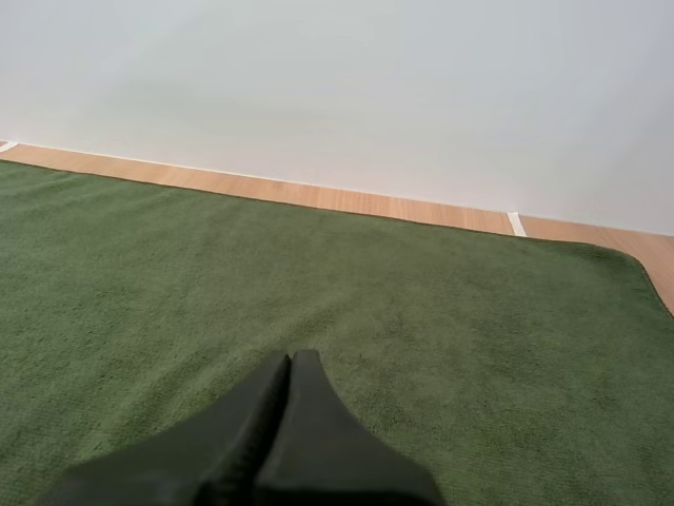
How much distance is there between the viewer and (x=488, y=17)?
1.191 feet

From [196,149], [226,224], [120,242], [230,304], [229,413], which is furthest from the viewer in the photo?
[196,149]

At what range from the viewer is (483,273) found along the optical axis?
1.211 feet

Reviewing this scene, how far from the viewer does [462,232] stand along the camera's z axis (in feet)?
1.390

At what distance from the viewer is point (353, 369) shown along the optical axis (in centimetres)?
26.9

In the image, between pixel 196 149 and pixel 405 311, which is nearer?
pixel 405 311

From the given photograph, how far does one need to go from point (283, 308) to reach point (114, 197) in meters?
0.237

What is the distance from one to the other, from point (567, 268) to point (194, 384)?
0.341 meters

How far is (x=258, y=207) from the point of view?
0.427 meters

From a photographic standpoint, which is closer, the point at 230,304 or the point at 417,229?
the point at 230,304

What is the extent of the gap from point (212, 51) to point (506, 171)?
1.093 feet

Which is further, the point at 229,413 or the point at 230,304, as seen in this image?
the point at 230,304

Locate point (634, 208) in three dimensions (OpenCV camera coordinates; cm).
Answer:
(32.8, -5.4, 45.3)

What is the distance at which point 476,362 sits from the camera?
11.17 inches

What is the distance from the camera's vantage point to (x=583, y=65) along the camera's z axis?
0.377 meters

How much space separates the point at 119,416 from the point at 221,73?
0.342m

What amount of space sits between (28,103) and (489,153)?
0.526 meters

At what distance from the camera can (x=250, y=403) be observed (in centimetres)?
7.6

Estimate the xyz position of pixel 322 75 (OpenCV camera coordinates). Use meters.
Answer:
(-0.019, -0.183, 0.411)

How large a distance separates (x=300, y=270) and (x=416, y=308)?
0.332 ft

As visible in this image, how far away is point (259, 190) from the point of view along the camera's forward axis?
1.516 ft

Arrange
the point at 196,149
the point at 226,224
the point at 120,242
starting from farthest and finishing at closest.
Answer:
the point at 196,149
the point at 226,224
the point at 120,242

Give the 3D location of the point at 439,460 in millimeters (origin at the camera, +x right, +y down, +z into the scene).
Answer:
(54, 112, 224)
